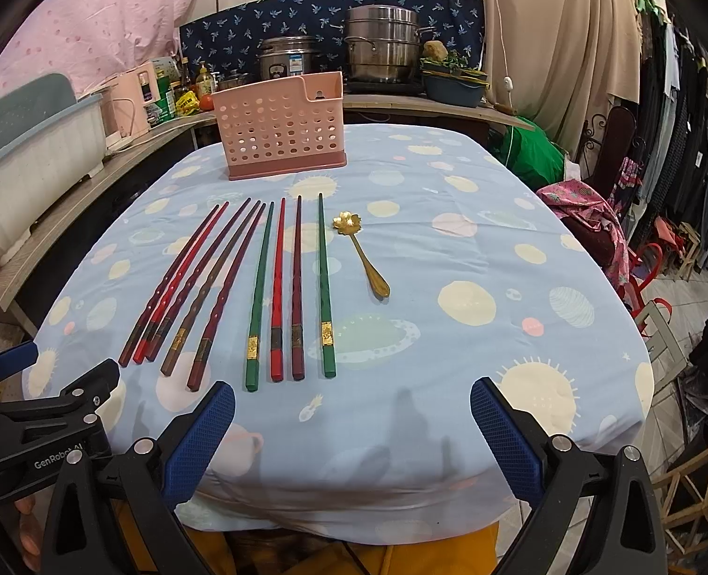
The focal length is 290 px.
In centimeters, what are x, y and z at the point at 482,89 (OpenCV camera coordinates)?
(43.3, -67.9, 75.1)

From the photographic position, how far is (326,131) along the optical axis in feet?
1.218

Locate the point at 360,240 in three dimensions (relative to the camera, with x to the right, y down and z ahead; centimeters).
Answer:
(0.6, -4.4, 27.1)

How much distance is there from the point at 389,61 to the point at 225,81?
725 mm

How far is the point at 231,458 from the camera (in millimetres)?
134

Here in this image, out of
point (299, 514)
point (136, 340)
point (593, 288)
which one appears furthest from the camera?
point (593, 288)

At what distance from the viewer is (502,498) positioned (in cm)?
13.8

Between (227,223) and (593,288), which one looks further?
(227,223)

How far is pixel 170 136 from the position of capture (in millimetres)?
544

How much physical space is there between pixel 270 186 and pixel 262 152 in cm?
6.3

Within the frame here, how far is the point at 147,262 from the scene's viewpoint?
26.9 cm

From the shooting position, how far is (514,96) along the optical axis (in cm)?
99.1

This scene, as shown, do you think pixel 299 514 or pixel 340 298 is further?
pixel 340 298

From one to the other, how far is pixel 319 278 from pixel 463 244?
0.459ft

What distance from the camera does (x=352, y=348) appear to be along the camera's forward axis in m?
0.188

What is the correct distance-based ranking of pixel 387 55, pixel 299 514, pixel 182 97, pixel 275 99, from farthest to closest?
pixel 182 97 → pixel 387 55 → pixel 275 99 → pixel 299 514

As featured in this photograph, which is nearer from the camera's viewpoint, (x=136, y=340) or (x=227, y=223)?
(x=136, y=340)

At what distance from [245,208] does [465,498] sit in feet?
1.189

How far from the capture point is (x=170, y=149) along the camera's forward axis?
26.44 inches

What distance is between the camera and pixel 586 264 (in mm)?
245

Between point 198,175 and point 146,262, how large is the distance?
249mm

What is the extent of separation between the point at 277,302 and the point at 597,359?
0.843 ft

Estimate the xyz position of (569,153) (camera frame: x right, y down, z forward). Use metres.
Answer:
(1.044, -0.672, 1.021)
